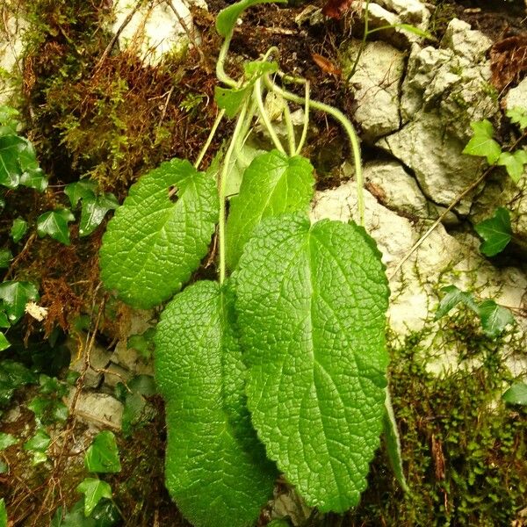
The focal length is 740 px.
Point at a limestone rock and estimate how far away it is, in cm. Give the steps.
Location: (375, 86)
Endpoints: (371, 42), (380, 136)
Span in the image = √((380 − 371)² + (136 − 42)²) = 94 px
Real span ≈ 4.2 cm
Depth = focal length × real span ÷ span in the image = 740 × 4.2 ÷ 94 = 33.1 cm
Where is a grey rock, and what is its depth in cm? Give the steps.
Location: (97, 409)
Endpoints: (68, 397), (121, 419)
Span in the image = √((121 − 68)² + (419 − 397)²) = 57 px
Real span ≈ 2.6 cm
Depth = focal length × real span ÷ span in the image = 740 × 2.6 ÷ 57 = 33.8 cm
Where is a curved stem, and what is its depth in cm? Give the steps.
Location: (223, 187)
Endpoints: (220, 282), (246, 103)
Span in the image = √((246 − 220)² + (282 − 103)²) = 181 px
Real span ≈ 7.1 cm
Depth = focal length × real span ÷ span in the image = 740 × 7.1 ÷ 181 = 29.0 cm
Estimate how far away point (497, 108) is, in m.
0.295
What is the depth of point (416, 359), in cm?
28.3
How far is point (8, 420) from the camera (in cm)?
34.2
